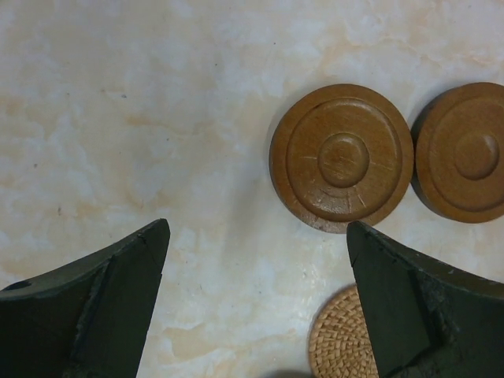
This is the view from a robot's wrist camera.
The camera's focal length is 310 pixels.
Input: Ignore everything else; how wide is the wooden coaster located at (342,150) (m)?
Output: 0.108 m.
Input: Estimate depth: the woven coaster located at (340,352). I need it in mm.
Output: 243 mm.
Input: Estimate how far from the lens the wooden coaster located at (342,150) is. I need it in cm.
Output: 22.8 cm.
